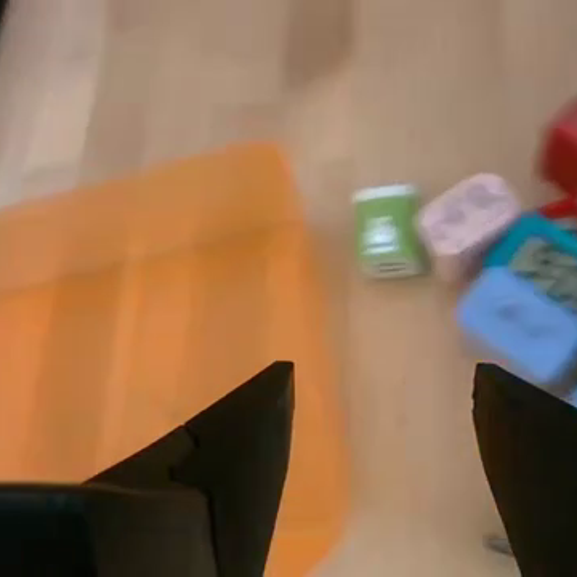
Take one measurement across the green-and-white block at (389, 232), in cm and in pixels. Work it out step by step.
True span ~ 4.7 cm
Edge pixels: (385, 187), (394, 278)
Apparent span = sqrt((394 - 385)**2 + (278 - 187)**2) = 91 px
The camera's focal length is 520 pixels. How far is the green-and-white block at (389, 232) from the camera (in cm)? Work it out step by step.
Distance = focal length * true span / apparent span = 520 * 4.7 / 91 = 26.9 cm
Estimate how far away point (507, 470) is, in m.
0.088
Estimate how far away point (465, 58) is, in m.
0.312
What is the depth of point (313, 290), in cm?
28.7
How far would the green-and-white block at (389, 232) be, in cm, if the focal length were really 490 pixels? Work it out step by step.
Distance = focal length * true span / apparent span = 490 * 4.7 / 91 = 25.3 cm
